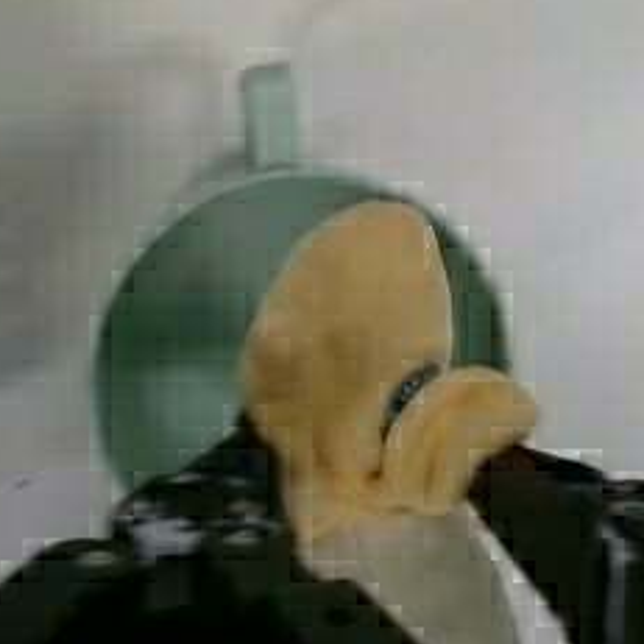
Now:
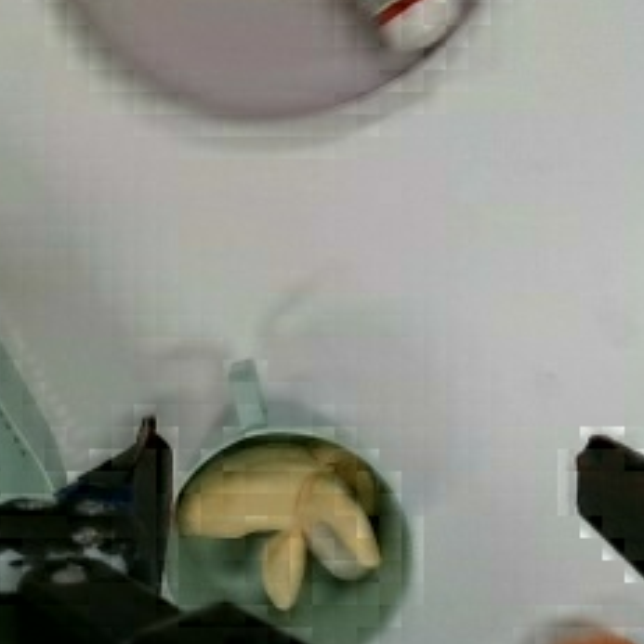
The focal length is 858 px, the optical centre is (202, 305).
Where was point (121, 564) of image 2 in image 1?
on the gripper
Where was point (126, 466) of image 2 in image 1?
on the gripper
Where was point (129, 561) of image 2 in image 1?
on the gripper
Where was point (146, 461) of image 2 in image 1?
on the gripper
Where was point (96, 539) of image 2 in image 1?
on the gripper
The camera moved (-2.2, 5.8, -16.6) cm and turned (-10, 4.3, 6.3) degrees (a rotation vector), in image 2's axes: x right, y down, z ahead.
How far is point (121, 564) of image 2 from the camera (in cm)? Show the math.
In image 1: it moves with the camera, so can't triangulate
Estimated depth: about 11.0 cm
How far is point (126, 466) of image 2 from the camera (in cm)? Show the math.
In image 1: it moves with the camera, so can't triangulate
Estimated depth: about 14.2 cm
